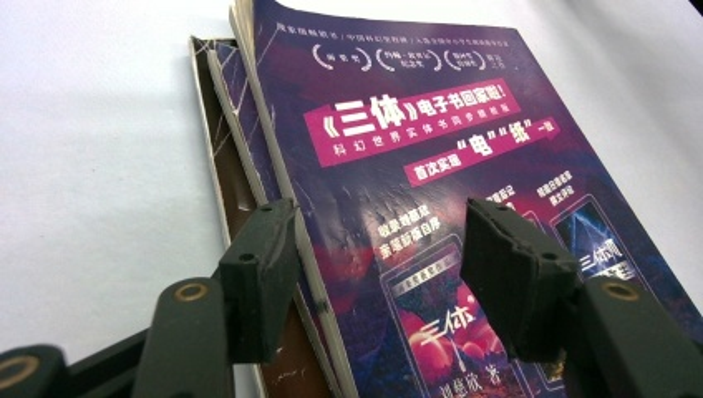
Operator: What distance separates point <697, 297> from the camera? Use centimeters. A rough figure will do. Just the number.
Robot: 22
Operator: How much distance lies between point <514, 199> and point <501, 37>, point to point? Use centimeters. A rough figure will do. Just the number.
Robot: 12
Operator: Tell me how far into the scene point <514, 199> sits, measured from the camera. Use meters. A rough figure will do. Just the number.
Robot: 0.17
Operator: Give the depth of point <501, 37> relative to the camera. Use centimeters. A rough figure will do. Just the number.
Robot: 23
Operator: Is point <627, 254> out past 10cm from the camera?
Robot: Yes.
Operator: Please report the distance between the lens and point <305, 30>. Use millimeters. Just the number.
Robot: 163
